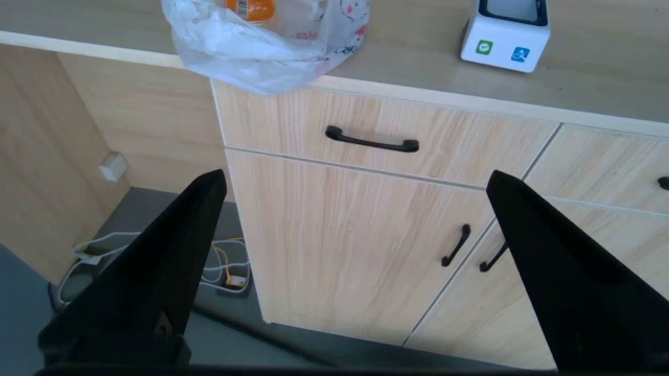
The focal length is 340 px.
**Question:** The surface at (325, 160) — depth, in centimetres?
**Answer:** 51.5 centimetres

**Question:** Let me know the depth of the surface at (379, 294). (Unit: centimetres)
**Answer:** 81.3 centimetres

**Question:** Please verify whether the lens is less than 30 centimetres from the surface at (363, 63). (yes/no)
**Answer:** no

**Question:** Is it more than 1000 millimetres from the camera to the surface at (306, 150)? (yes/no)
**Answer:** no

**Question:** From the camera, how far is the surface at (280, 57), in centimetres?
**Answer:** 35.9 centimetres

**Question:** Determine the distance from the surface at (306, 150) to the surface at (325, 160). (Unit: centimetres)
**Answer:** 3.1 centimetres

